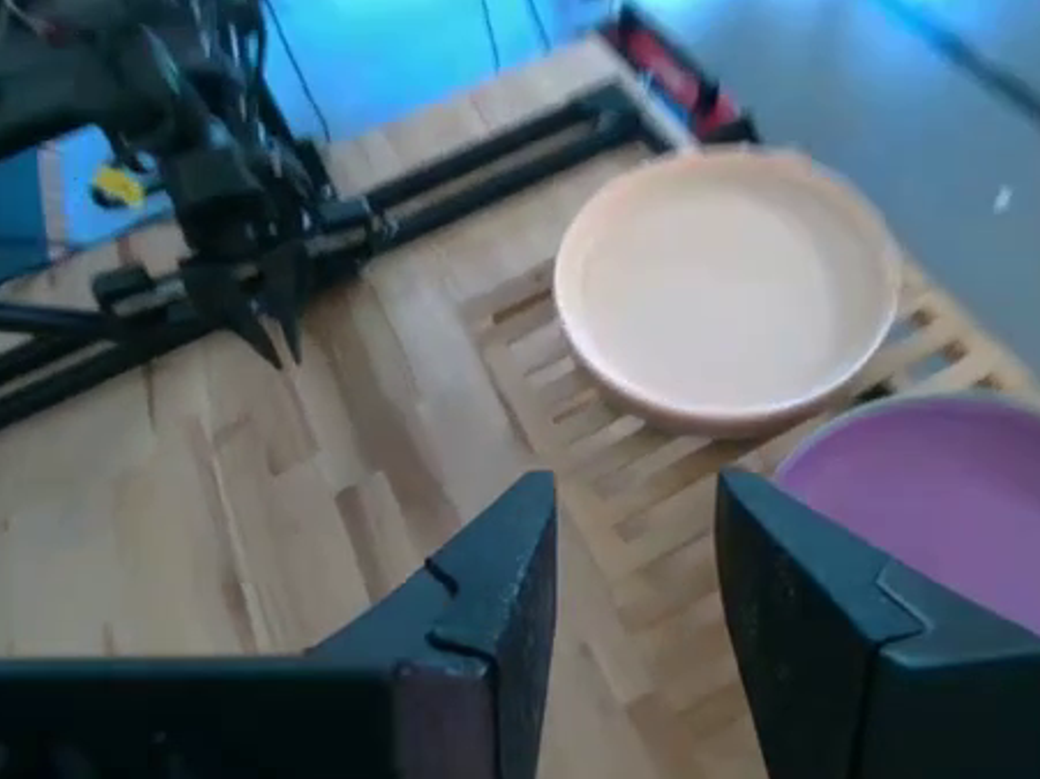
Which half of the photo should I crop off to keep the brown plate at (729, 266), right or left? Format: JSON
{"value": "left"}
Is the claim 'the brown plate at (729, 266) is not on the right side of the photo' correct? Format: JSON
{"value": "no"}
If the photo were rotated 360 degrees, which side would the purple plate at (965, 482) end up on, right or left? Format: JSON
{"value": "right"}
